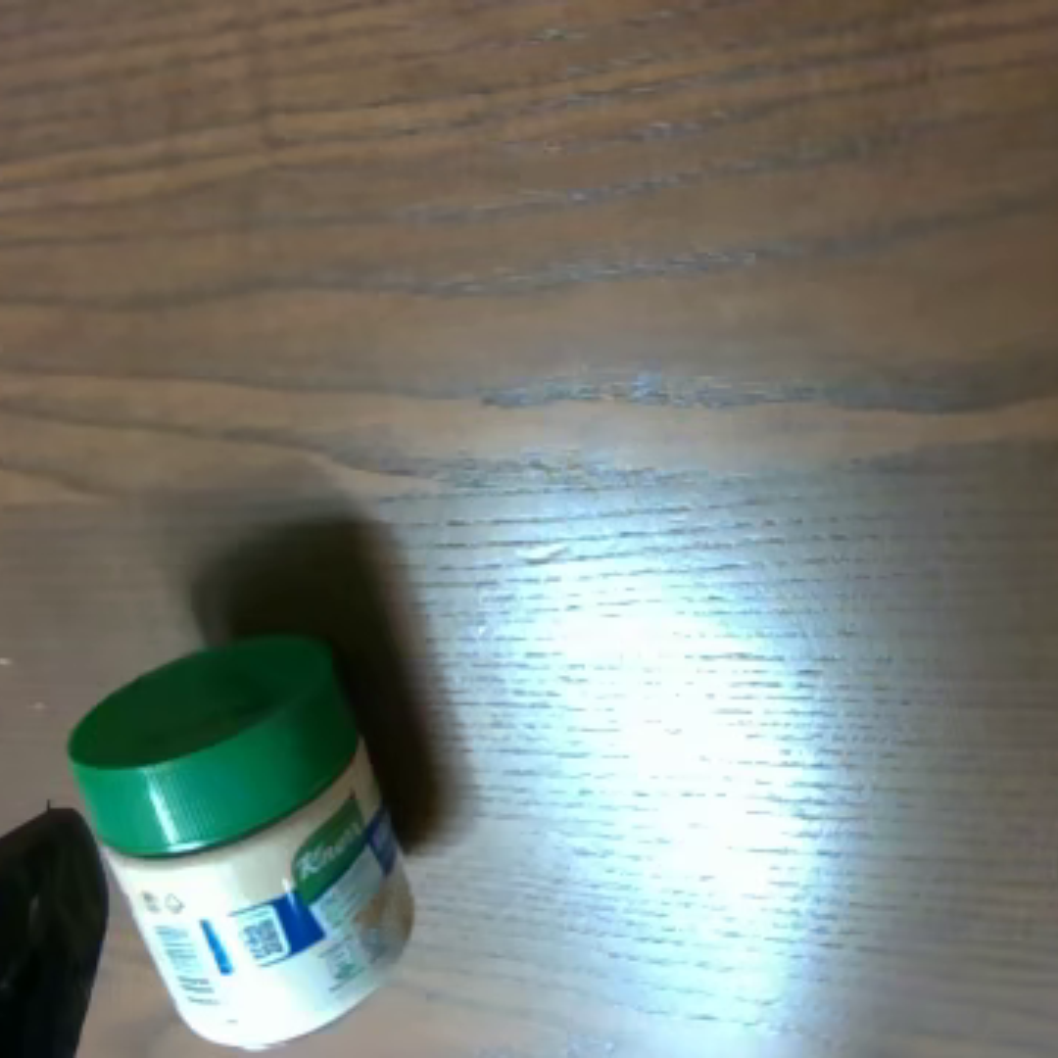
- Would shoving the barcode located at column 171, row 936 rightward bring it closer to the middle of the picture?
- yes
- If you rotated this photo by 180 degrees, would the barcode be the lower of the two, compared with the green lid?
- no
